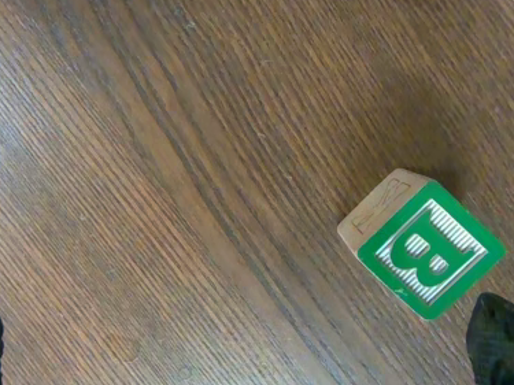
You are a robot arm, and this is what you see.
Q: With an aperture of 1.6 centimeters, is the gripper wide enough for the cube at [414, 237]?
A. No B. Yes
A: A
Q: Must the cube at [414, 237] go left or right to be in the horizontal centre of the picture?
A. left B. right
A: A
